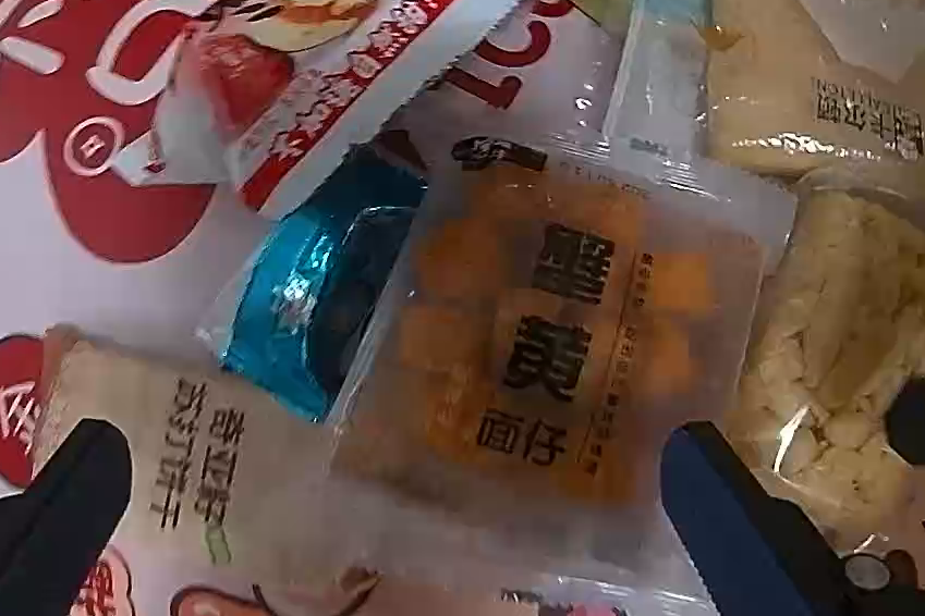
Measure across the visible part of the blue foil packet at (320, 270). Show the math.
Actual size: about 7.5 cm
Endpoints: (267, 391), (374, 147)
Size in pixels = sqrt((374 - 267)^2 + (391 - 147)^2) = 266 px
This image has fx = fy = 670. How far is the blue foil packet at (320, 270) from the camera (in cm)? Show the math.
Distance from the camera = focal length * actual size / size in pixels = 670 * 7.5 / 266 = 18.9 cm
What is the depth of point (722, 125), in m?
0.168
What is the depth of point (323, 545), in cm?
16.4
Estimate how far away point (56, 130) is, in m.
0.256
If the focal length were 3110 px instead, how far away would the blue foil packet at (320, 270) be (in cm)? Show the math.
Distance from the camera = focal length * actual size / size in pixels = 3110 * 7.5 / 266 = 87.7 cm
